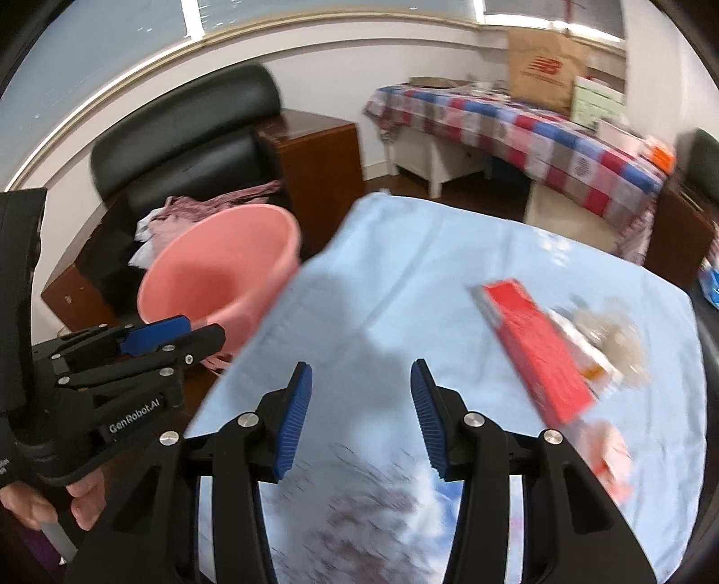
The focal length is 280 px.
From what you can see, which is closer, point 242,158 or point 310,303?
point 310,303

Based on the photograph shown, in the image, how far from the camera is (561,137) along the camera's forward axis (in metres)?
0.530

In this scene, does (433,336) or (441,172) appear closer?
(433,336)

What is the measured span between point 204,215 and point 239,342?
1.908 feet

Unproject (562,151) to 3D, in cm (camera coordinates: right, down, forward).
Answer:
(57.4, -41.5, 55.1)

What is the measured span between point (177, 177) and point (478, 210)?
1276 mm

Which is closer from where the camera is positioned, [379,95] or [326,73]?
[326,73]

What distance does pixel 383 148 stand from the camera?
4.635 ft

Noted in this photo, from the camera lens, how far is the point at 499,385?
19.3 centimetres

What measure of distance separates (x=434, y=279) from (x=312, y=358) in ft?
0.464

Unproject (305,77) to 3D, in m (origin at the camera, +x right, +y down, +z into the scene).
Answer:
(-0.254, -0.996, 0.952)

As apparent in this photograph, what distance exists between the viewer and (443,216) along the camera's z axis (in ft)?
1.069

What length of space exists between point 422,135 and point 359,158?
73.5 centimetres

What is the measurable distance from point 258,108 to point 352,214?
0.799m

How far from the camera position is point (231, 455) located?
0.059 meters

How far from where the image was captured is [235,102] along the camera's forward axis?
737 millimetres

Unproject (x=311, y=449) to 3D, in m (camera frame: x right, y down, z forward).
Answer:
(-0.037, 0.113, 0.179)

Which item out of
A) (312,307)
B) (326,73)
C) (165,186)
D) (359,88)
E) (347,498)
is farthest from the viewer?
(359,88)

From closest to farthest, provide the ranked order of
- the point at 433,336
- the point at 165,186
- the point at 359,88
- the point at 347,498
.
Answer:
the point at 347,498 < the point at 433,336 < the point at 165,186 < the point at 359,88

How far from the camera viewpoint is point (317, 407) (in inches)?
7.90

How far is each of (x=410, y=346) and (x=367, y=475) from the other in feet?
0.364

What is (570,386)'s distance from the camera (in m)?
0.157

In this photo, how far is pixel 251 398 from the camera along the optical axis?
20.4 centimetres
